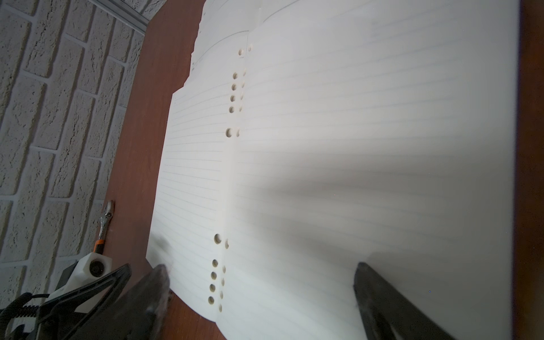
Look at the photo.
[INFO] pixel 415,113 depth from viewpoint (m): 0.090
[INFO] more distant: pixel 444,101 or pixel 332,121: pixel 332,121
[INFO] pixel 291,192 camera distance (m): 0.125
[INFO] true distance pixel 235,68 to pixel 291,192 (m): 0.127
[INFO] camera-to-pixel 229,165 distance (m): 0.167
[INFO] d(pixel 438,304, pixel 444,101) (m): 0.080
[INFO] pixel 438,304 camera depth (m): 0.078
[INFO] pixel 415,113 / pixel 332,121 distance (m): 0.039
